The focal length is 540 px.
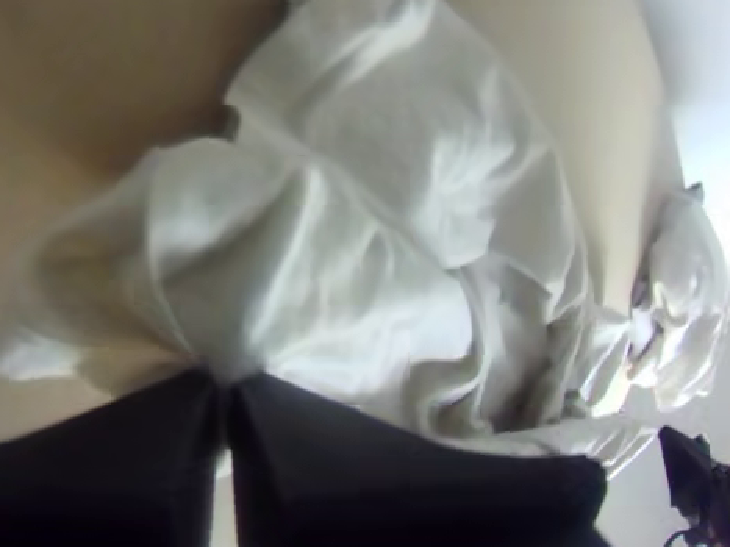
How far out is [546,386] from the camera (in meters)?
0.400

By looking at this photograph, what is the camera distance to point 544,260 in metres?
0.287

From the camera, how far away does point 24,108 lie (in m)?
0.119

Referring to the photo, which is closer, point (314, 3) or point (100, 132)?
point (100, 132)

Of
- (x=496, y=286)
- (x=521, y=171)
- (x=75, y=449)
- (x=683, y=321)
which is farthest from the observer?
(x=683, y=321)

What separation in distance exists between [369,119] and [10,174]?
112mm

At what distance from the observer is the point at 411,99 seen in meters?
0.181

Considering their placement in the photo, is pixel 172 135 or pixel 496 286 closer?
pixel 172 135

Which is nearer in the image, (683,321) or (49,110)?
(49,110)

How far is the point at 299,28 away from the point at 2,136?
0.317 feet

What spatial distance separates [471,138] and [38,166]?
0.159 meters

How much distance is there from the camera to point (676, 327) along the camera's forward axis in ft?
2.153

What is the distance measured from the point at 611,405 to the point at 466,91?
2.624ft

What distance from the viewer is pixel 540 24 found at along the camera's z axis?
1.003 feet

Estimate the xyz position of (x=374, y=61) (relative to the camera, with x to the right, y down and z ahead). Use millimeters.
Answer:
(5, -68, 166)

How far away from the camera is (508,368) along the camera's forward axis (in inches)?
14.03

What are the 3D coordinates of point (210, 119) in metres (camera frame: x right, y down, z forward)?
(-0.048, -0.049, 0.162)

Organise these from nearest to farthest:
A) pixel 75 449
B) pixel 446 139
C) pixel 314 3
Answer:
pixel 75 449 → pixel 314 3 → pixel 446 139

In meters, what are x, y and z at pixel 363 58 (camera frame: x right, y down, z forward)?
(0.002, -0.067, 0.161)

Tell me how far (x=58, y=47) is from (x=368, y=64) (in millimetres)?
95

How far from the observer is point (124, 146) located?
0.475ft

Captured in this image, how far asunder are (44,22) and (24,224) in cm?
5.8

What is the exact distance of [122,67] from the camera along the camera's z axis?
136 millimetres
